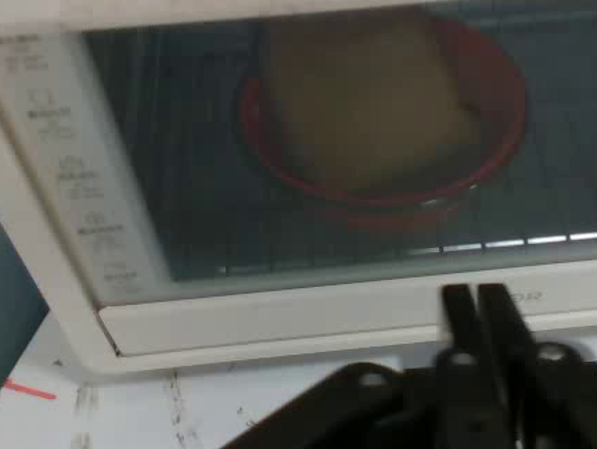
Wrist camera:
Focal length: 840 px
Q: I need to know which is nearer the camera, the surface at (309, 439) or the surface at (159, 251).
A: the surface at (309, 439)
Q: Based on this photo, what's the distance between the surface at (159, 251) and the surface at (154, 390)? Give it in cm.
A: 10.8 cm
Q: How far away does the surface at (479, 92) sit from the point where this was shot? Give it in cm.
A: 30.7 cm
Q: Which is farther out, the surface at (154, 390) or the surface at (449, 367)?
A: the surface at (154, 390)
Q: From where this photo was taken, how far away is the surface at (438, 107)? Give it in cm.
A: 31.4 cm
